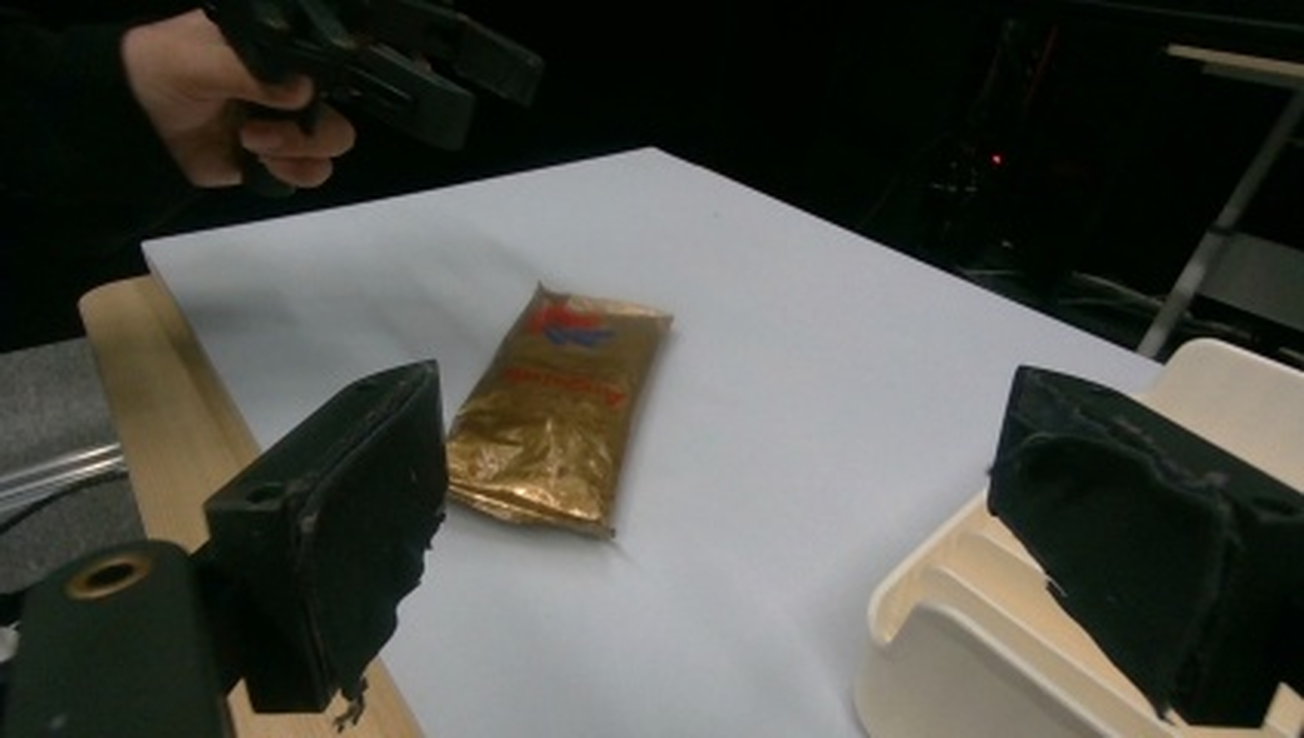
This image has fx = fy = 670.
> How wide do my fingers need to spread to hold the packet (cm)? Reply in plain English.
In reality, the packet is 8.3 cm wide.
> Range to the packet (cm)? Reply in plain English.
Looking through the camera, the packet is about 33.1 cm away.
